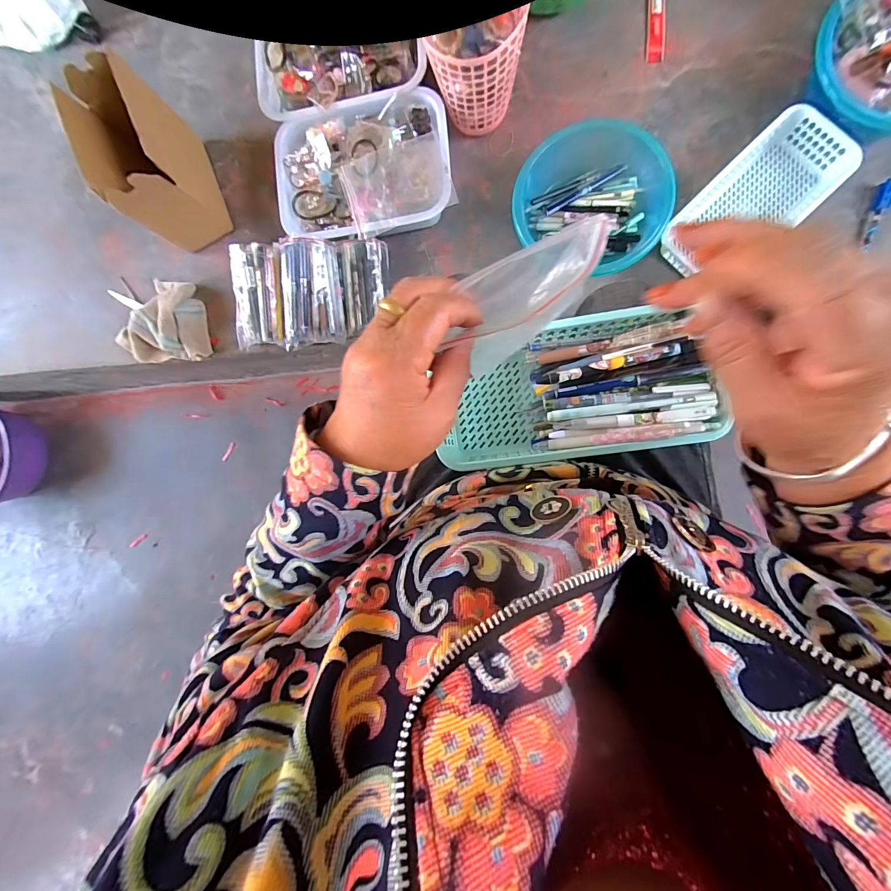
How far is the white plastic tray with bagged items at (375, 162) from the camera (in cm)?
62.5
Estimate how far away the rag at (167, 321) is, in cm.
71.0
